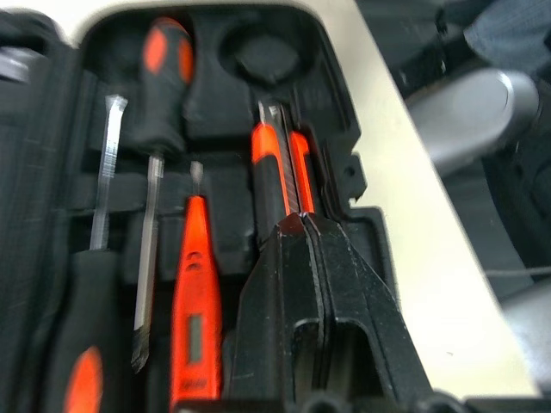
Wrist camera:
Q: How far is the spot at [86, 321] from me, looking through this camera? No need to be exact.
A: ~12 cm
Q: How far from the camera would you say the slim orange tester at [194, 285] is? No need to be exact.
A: ~13 cm
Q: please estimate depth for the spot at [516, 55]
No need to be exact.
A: ~72 cm
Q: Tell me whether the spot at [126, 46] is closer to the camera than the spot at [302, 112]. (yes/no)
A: no
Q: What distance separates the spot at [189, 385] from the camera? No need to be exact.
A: ~12 cm
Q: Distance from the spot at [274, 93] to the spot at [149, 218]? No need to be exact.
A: ~9 cm
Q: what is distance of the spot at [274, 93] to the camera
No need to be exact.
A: ~18 cm
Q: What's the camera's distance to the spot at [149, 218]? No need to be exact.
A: ~15 cm
